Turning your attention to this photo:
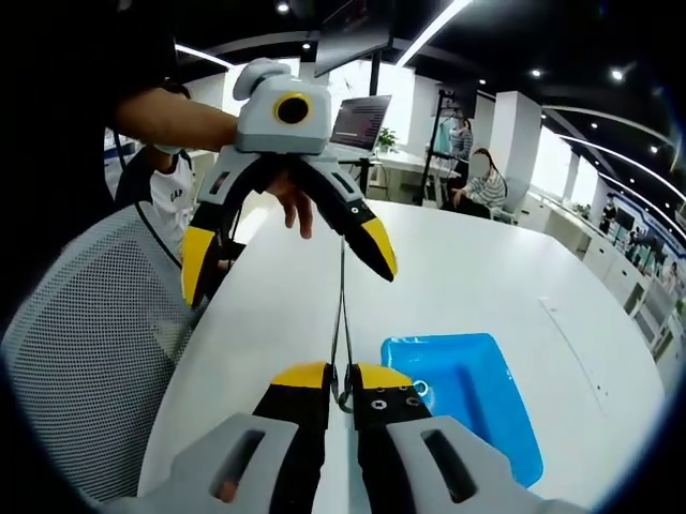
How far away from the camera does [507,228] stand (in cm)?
67.7

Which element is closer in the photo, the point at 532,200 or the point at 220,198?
the point at 220,198

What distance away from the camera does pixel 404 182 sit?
2643mm

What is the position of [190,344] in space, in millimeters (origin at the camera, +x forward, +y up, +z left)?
(200, -93, 175)

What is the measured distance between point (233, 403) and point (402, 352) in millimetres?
164

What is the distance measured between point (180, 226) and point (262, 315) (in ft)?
2.217

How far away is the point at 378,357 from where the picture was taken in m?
0.226

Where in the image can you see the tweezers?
(342, 292)

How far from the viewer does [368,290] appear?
32.0cm

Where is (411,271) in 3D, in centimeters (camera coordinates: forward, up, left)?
(37.3, -1.6, -11.2)

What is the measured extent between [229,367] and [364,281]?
22.2cm

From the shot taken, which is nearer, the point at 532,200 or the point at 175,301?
the point at 175,301

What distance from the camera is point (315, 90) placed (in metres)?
0.130

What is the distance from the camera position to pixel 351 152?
78.2 centimetres

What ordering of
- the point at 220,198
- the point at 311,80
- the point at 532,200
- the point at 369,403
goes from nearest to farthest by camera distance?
the point at 369,403, the point at 220,198, the point at 532,200, the point at 311,80

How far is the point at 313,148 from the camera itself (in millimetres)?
174

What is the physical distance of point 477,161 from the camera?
5.878ft

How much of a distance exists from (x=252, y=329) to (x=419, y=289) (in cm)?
24.3
